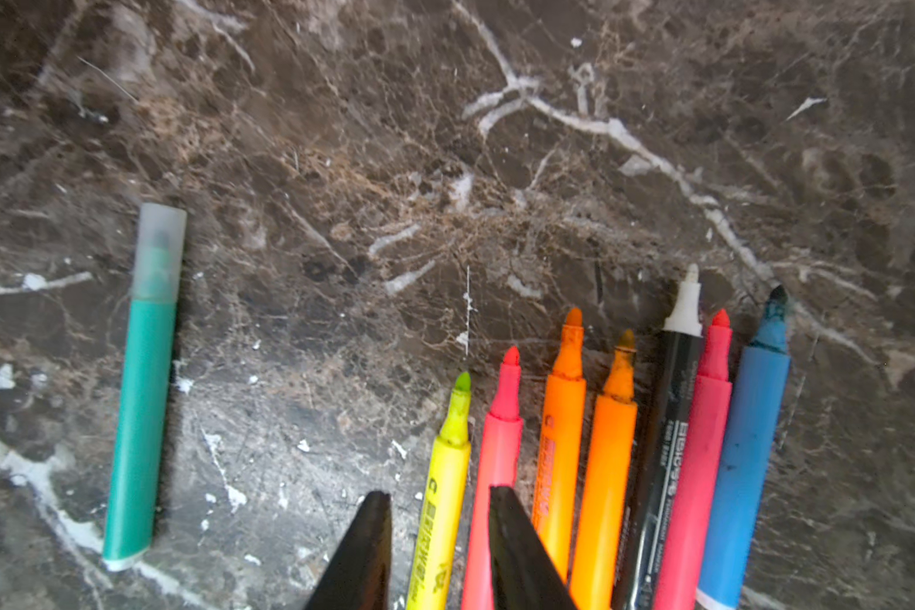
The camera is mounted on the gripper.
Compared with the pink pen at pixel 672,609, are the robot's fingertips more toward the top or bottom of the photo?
top
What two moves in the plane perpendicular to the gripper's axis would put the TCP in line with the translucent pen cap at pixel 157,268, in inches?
4.4 in left and 1.0 in up
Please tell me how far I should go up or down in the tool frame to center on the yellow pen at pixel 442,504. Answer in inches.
2.0 in down
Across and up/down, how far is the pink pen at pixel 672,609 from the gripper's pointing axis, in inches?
3.5 in right and 3.3 in down
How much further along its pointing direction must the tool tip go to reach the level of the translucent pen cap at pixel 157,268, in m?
~0.078 m
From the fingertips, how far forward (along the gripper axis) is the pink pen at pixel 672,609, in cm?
~2.2 cm
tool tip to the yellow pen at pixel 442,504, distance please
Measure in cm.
~6.4 cm
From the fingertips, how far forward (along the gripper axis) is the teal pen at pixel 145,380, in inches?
~2.3 in
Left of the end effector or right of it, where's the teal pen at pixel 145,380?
left
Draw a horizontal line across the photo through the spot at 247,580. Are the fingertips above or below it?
above
